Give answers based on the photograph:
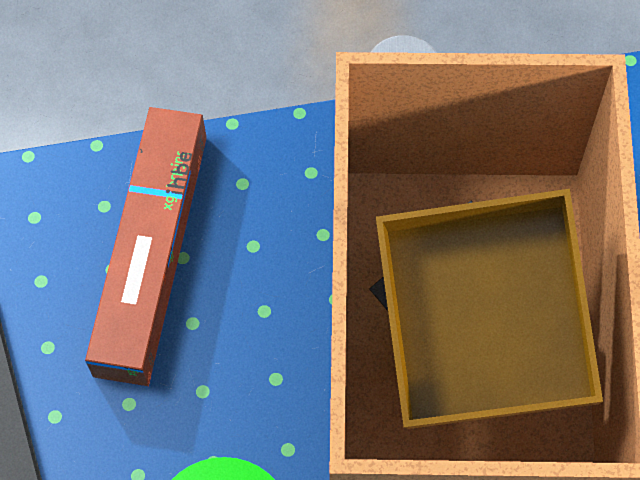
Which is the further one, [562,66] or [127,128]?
[127,128]

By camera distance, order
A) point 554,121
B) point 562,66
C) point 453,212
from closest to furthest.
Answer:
point 453,212 → point 562,66 → point 554,121

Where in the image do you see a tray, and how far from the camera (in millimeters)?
(488, 310), 962 millimeters

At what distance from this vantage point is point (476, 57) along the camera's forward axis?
1.002 meters

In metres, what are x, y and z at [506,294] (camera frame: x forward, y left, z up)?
(0.962, -0.124, -0.036)

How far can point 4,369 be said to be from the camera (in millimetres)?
1079

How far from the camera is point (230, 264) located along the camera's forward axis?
1125 mm

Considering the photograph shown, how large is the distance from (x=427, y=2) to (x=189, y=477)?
1.230m

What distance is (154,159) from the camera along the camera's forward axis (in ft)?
3.675

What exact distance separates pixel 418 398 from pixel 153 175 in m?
0.293

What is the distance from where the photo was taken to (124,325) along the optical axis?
3.488ft

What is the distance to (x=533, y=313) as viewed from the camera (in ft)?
3.144

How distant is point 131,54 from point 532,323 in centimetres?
126.3

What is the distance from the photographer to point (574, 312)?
0.955 metres

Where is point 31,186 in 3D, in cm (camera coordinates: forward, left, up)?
(115.6, 23.1, 4.3)

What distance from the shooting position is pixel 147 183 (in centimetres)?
111.2

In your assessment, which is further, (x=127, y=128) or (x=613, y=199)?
(x=127, y=128)

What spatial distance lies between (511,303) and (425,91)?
0.174 m
